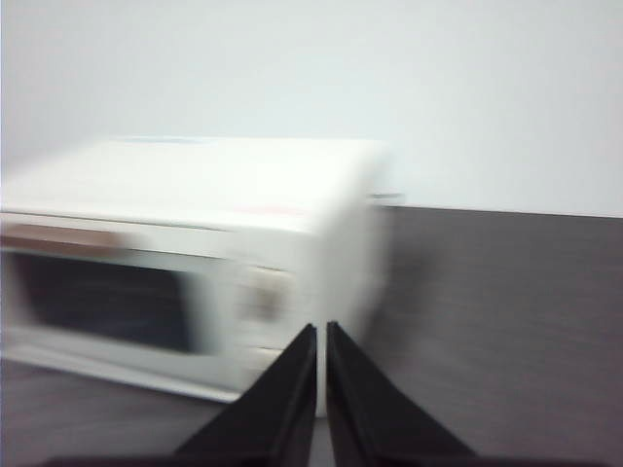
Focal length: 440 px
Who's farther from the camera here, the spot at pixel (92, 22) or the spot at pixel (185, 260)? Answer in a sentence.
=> Out of the spot at pixel (92, 22) and the spot at pixel (185, 260), the one further from the camera is the spot at pixel (92, 22).
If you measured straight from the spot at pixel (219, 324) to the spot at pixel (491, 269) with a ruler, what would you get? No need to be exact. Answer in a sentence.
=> The estimated distance from the spot at pixel (491, 269) to the spot at pixel (219, 324) is 0.38 m.
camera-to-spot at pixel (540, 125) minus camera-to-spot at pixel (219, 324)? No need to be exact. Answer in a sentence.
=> The depth of the spot at pixel (540, 125) exceeds that of the spot at pixel (219, 324) by 0.30 m.
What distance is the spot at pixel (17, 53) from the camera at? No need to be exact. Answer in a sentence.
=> The image puts the spot at pixel (17, 53) at a depth of 0.85 m.
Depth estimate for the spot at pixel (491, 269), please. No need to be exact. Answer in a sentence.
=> The spot at pixel (491, 269) has a depth from the camera of 0.58 m.
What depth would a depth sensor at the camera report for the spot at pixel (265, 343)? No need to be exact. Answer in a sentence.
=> The spot at pixel (265, 343) has a depth from the camera of 0.34 m.
